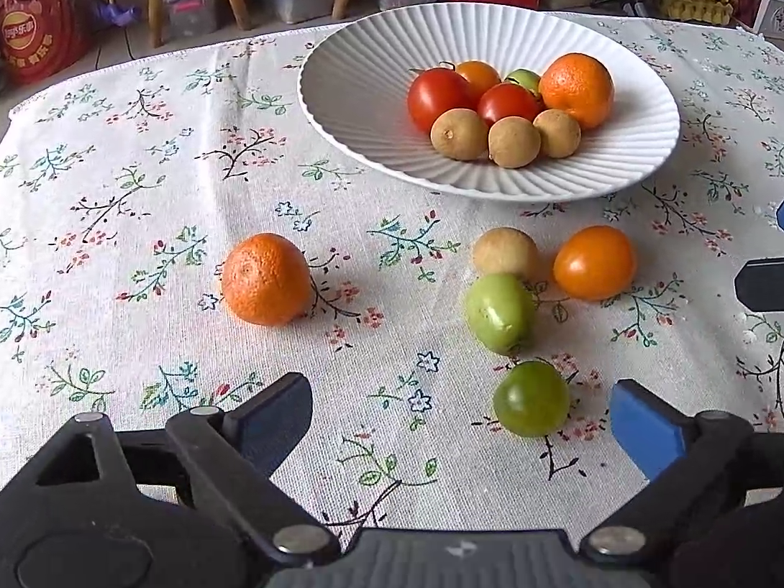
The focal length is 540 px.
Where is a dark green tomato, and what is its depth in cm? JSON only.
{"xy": [531, 400], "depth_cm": 17.7}
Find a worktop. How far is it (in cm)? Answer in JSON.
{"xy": [80, 215], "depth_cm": 23.9}
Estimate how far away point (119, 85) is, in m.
0.326
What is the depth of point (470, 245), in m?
0.250
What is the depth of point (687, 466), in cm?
8.1
